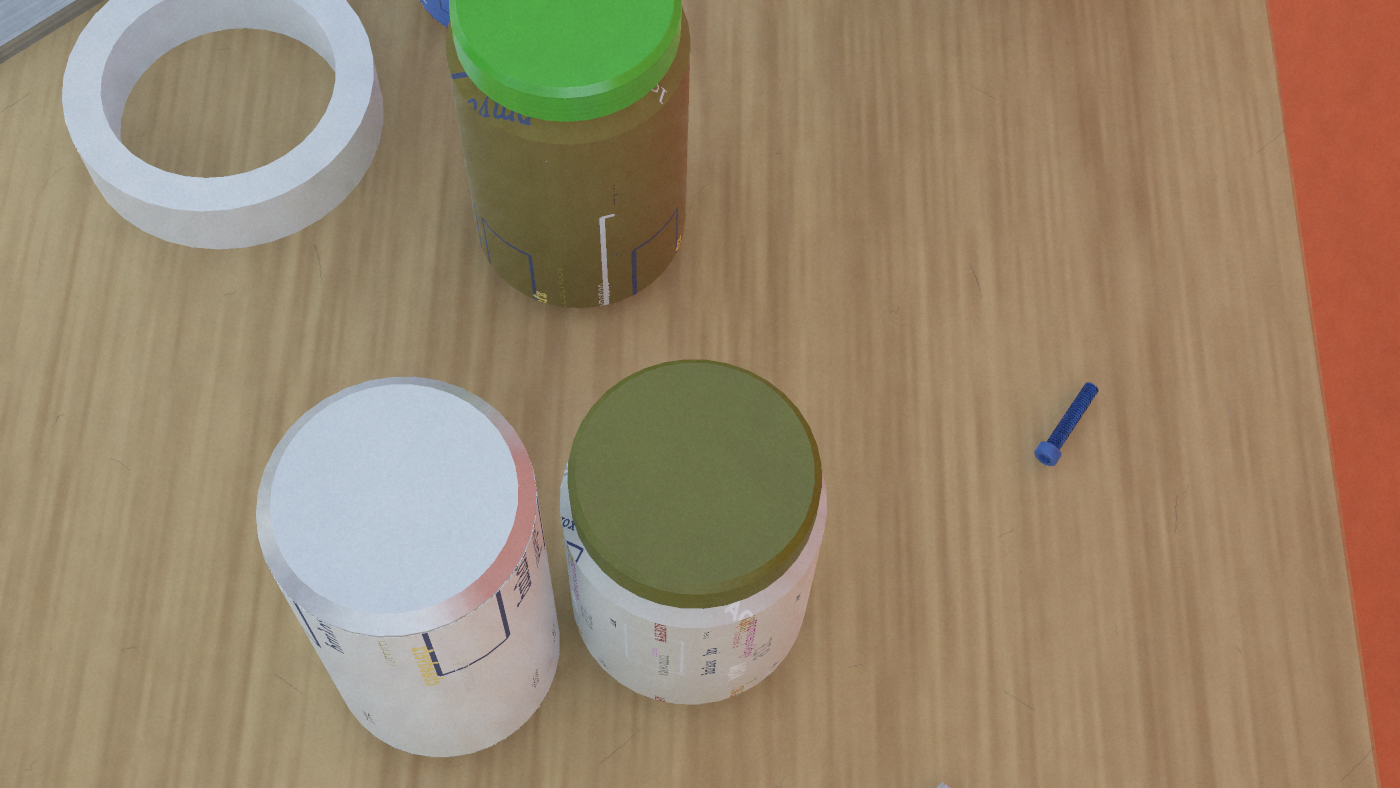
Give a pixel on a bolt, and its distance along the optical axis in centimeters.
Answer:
(1065,426), 56.3 centimeters

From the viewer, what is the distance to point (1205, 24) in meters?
0.637

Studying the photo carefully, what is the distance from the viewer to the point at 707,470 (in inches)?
17.88

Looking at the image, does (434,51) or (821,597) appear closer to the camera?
(821,597)

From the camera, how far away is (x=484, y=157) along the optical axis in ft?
1.690

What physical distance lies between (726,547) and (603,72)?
0.131 m

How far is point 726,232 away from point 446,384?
0.180 metres

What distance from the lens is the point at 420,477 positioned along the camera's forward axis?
16.74 inches

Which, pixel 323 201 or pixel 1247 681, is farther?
pixel 323 201

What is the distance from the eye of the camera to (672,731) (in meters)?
0.525

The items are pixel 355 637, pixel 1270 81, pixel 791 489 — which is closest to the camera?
pixel 355 637

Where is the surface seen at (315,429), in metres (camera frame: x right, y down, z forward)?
(-0.092, 0.008, 0.430)

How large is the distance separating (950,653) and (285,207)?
0.252m

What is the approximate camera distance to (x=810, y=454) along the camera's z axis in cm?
45.7

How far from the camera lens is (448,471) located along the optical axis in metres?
0.426

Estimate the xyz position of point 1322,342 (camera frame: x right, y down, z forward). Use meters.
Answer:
(0.434, -0.036, 1.258)

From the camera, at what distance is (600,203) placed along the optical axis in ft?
1.709

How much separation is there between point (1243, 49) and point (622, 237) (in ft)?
0.798
